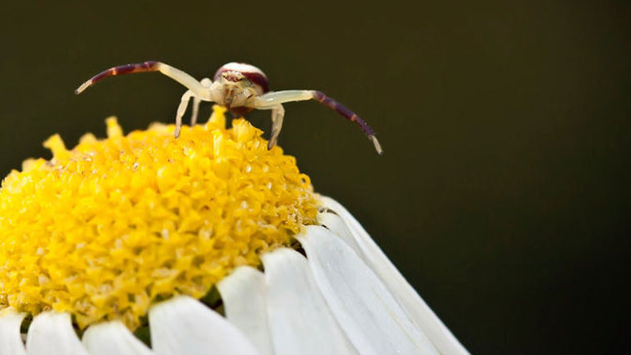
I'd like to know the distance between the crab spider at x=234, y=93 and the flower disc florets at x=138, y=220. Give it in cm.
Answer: 0.6 centimeters
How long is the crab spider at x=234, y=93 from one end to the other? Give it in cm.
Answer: 1.1 centimeters
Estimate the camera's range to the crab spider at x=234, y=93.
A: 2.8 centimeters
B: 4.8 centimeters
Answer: B: 4.8 centimeters
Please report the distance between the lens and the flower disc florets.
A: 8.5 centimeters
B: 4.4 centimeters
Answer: B: 4.4 centimeters
